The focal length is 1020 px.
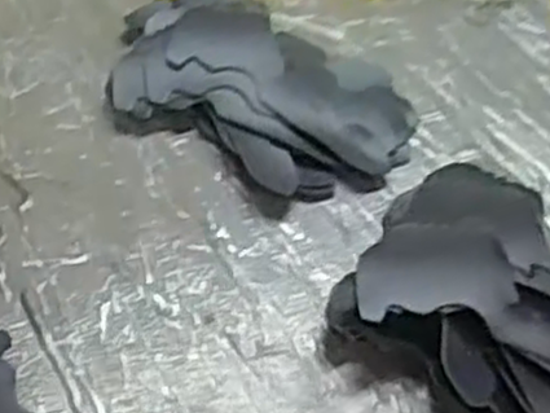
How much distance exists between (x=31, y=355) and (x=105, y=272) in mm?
60

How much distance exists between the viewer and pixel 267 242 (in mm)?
538

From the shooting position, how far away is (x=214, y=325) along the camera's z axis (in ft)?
1.65

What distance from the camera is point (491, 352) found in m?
0.47

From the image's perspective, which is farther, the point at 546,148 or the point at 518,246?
the point at 546,148

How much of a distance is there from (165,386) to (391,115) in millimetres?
205

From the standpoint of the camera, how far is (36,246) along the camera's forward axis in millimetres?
522

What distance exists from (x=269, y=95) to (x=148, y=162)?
7.9 cm

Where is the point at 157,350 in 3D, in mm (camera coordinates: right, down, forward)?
(-57, 69, 490)

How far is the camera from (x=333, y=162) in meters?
0.57

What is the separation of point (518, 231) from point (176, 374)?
175mm

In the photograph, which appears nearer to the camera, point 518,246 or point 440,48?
point 518,246

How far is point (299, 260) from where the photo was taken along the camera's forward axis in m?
0.53

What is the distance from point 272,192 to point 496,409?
167 mm

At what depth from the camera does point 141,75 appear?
1.896 ft

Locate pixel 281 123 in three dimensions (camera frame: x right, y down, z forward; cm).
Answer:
(0.3, -4.6, 57.4)

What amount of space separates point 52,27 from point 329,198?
0.21m

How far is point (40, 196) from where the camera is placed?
1.784 ft

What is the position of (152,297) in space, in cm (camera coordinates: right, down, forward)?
(-6.2, 4.5, 50.9)

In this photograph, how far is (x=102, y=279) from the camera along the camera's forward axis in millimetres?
512
